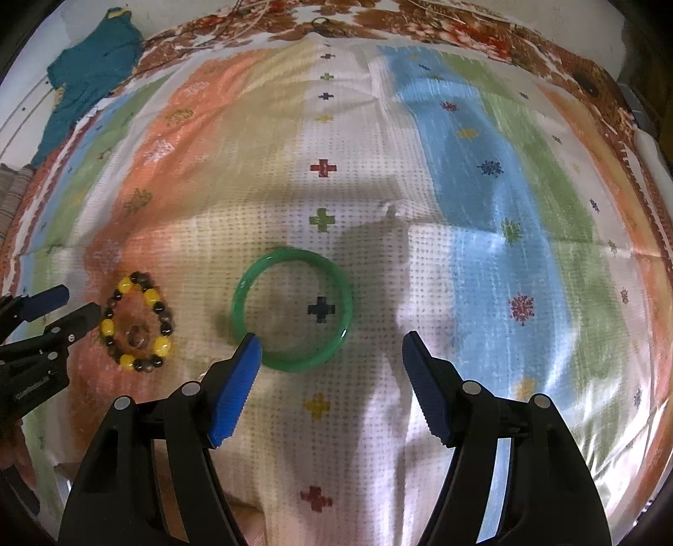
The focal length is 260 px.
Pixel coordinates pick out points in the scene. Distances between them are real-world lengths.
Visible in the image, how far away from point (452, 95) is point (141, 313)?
15.31 inches

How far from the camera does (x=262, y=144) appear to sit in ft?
0.658

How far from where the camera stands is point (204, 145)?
0.688ft

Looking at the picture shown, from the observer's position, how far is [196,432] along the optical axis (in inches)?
2.15

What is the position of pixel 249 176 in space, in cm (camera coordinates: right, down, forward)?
(-6.9, -7.8, 18.7)

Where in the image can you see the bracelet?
(126, 286)

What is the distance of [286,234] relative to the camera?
16.3 cm

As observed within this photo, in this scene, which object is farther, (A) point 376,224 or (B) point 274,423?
(A) point 376,224

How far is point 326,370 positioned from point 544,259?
0.184 meters

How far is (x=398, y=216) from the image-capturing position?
0.157 metres

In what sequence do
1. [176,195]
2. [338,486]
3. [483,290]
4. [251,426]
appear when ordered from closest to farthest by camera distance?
[338,486], [251,426], [483,290], [176,195]

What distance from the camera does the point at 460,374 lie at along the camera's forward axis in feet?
0.436

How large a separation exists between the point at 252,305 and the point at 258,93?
0.253 meters

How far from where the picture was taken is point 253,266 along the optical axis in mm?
159

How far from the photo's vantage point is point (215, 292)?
0.158 metres

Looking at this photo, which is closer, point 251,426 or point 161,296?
point 251,426

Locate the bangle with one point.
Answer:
[295, 254]

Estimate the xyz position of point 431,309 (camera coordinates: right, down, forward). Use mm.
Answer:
(56, 20, 144)

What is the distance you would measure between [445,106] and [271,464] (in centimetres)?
35.7
